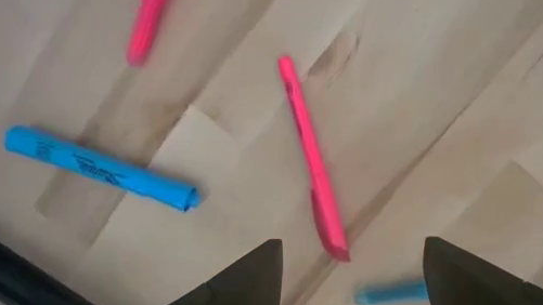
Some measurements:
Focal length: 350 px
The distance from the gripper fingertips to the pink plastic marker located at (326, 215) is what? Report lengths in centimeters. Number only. 12.2
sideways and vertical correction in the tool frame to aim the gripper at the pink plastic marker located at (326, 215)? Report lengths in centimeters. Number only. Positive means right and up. -0.7, -3.9
